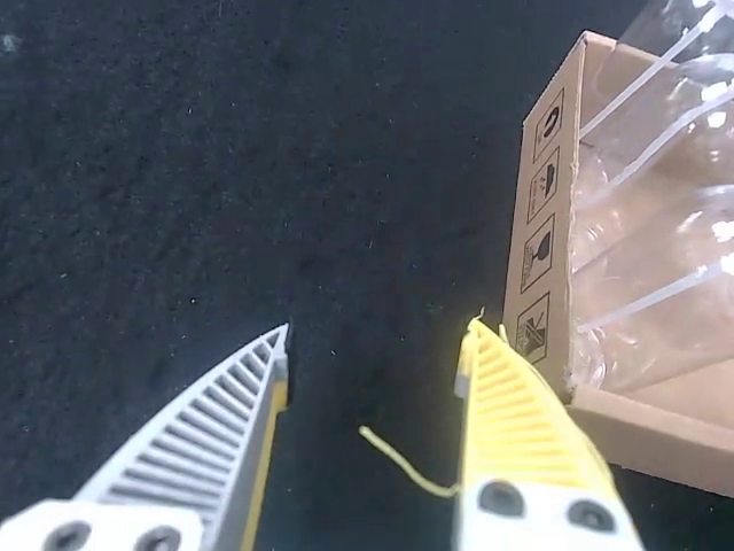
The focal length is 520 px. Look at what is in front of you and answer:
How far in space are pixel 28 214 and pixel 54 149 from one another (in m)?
0.031

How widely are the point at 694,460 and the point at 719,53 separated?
118 millimetres

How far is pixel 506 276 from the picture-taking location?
0.721ft

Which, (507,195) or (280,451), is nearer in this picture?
(280,451)

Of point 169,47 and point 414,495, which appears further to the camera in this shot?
point 169,47

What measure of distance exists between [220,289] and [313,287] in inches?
1.37

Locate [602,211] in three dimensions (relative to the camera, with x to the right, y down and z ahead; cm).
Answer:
(10.6, -2.5, 22.3)

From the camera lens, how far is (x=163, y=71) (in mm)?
239

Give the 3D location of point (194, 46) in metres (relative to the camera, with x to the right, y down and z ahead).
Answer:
(-0.076, -0.106, 0.250)

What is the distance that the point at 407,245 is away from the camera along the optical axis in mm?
219

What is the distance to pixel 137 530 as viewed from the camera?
6.9cm

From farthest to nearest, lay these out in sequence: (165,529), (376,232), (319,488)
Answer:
1. (376,232)
2. (319,488)
3. (165,529)

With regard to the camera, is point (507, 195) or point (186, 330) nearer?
point (186, 330)

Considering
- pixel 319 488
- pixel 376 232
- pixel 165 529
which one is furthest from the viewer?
pixel 376 232

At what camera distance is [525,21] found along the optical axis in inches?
12.08

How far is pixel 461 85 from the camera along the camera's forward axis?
271 millimetres

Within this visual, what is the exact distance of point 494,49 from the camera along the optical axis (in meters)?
0.289

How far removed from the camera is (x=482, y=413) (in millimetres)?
104

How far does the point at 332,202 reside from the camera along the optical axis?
0.222 m

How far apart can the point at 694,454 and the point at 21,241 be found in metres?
0.229

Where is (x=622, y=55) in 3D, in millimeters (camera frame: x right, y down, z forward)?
(96, -76, 186)

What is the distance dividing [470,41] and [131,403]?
248mm

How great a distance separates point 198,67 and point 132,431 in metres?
0.165
